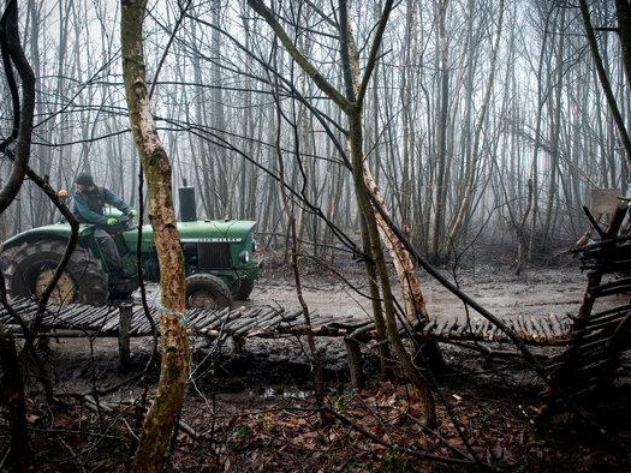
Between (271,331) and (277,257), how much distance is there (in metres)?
5.91

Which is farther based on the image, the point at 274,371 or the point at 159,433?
the point at 274,371

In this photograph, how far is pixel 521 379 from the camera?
3.54 m

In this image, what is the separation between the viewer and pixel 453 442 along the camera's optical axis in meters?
2.60

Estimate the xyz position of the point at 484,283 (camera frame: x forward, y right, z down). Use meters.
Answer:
(7.84, 3.14, 0.88)

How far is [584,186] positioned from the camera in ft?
57.6

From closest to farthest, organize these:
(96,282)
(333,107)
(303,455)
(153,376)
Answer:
(303,455) < (153,376) < (96,282) < (333,107)

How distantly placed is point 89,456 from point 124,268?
4.21 meters

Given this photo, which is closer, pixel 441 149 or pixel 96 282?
pixel 96 282

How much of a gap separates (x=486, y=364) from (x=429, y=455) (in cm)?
207

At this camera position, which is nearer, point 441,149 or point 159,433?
point 159,433

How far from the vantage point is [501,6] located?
804 centimetres

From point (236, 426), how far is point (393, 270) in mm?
6147

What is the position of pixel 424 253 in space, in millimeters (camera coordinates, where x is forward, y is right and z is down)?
(9197, 2371, 374)

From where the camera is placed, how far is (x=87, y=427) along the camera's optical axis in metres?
2.45

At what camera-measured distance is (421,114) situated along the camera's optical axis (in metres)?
11.3

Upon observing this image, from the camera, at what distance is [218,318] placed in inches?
168

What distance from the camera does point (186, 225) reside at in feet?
21.1

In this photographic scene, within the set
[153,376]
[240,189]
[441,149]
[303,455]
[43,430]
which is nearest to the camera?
[43,430]

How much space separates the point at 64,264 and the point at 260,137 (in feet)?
34.5

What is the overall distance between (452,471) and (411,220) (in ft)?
26.1

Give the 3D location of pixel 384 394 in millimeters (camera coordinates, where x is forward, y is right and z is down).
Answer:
(3369, 541, 1242)

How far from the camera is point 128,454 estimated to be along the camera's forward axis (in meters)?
2.31
